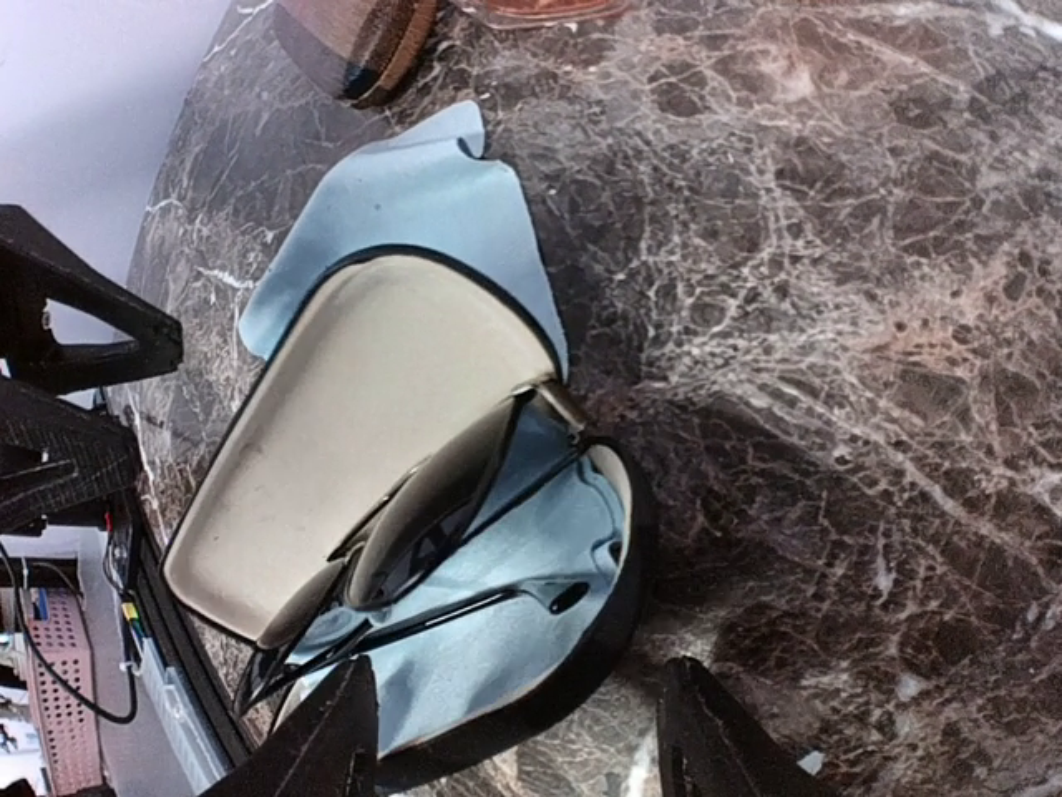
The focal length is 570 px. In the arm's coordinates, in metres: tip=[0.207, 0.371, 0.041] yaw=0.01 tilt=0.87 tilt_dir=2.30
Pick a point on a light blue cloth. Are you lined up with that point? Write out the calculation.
Light blue cloth: pixel (410, 190)
Spot straight below the gripper: (517, 688)
Offset right in the picture ~ -0.057 m
Offset up in the picture ~ 0.128 m
Picture right, in the arm's axes = (cos(yaw), sin(yaw)) = (cos(0.01), sin(0.01)) = (1.000, 0.010)
Picture up, in the arm's axes = (-sin(yaw), cos(yaw)) = (-0.010, 1.000)
Move = offset right * picture right + offset up * picture up = -0.057 * (1.000, 0.010) + 0.128 * (-0.010, 1.000) = (-0.058, 0.127) m
Target = tip + move = (0.207, 0.371) + (-0.058, 0.127) = (0.149, 0.498) m
Distance to move = sqrt((-0.058)**2 + 0.127**2) = 0.140 m
Lined up (within 0.02 m)? 0.140 >= 0.02, so no
